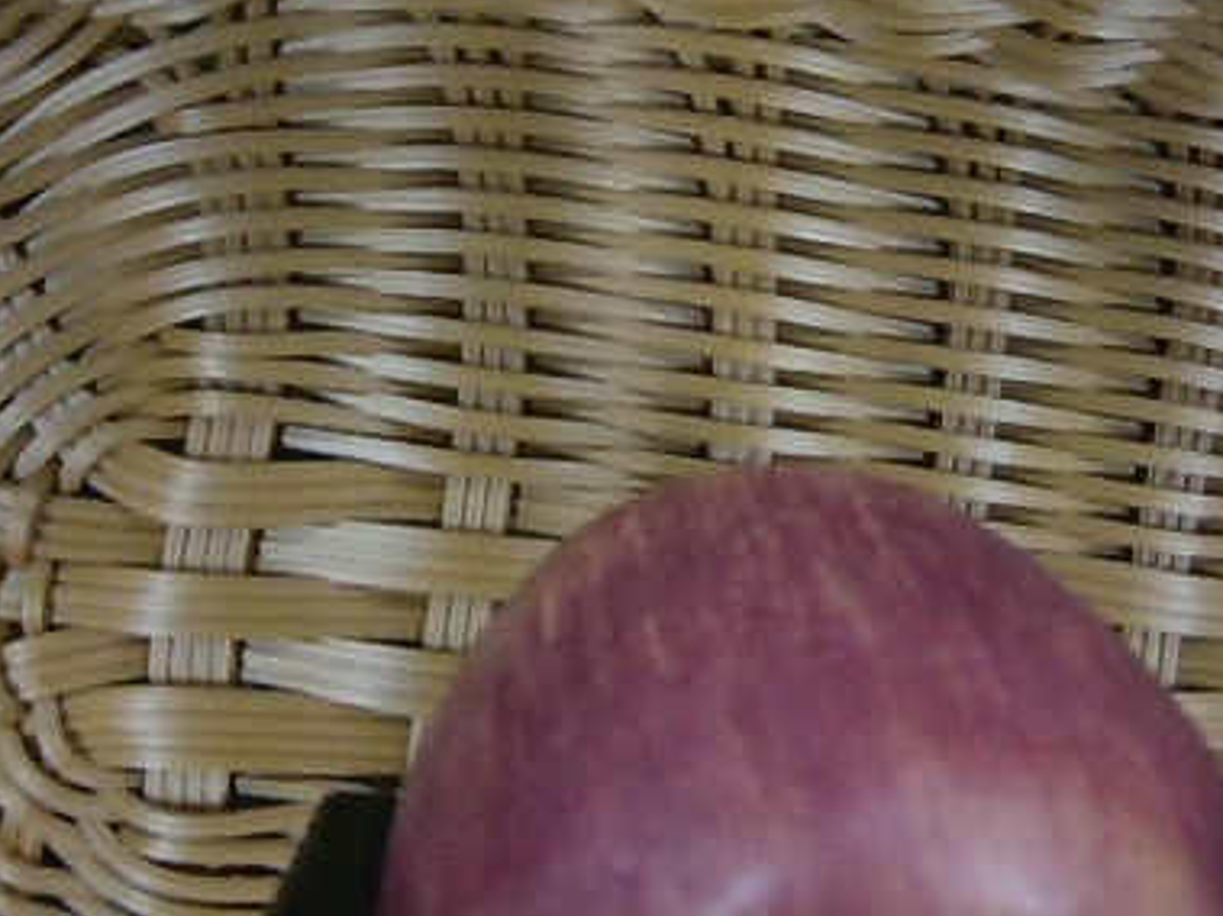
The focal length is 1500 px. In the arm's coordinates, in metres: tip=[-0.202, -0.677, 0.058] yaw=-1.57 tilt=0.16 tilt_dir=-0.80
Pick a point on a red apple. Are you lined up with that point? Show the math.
Red apple: pixel (788, 778)
Where the gripper would land: (781, 836)
Offset right in the picture ≈ -0.008 m
Offset up in the picture ≈ 0.020 m
Picture right, in the arm's axes = (cos(yaw), sin(yaw)) = (cos(-1.57), sin(-1.57)) = (0.001, -1.000)
Picture up, in the arm's axes = (-sin(yaw), cos(yaw)) = (1.000, 0.001)
Move = offset right * picture right + offset up * picture up = -0.008 * (0.001, -1.000) + 0.020 * (1.000, 0.001) = (0.020, 0.008) m
New position = tip + move = (-0.202, -0.677) + (0.020, 0.008) = (-0.182, -0.669) m
Length of the move = sqrt(0.020^2 + 0.008^2) = 0.022 m
Lined up (within 0.02 m)? 0.022 >= 0.02, so no
